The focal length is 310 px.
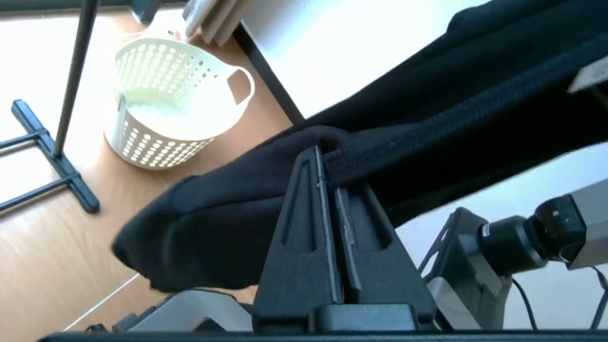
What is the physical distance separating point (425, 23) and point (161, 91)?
3.606 feet

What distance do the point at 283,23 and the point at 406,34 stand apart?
26.01 inches

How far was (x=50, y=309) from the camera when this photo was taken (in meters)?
0.83

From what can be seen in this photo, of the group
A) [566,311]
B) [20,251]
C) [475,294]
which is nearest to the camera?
[475,294]

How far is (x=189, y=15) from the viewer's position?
4.749 feet

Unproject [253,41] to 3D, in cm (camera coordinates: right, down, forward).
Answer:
(-26.7, -72.5, 171.3)

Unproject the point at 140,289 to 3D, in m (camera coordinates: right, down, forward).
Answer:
(-0.516, 0.377, 0.984)

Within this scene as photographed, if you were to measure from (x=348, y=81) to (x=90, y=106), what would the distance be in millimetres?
1124

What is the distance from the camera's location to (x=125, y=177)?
1.09 meters

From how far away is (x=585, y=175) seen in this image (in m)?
1.14

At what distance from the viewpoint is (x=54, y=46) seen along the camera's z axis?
1.12m

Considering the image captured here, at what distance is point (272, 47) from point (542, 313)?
5.911ft

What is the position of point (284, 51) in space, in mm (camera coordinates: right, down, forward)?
(-93, -671, 1725)

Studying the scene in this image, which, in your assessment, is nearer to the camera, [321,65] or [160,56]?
[160,56]

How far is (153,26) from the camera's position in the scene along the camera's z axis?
56.44 inches

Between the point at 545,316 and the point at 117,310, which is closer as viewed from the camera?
the point at 117,310

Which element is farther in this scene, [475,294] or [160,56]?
[160,56]

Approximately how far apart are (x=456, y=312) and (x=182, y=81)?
3.792ft

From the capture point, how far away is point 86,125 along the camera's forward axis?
42.36 inches

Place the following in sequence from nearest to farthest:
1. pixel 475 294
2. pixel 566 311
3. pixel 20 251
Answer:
pixel 475 294
pixel 20 251
pixel 566 311

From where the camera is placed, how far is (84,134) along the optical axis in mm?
1057

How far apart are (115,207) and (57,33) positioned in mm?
713

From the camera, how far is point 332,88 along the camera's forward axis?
64.68 inches
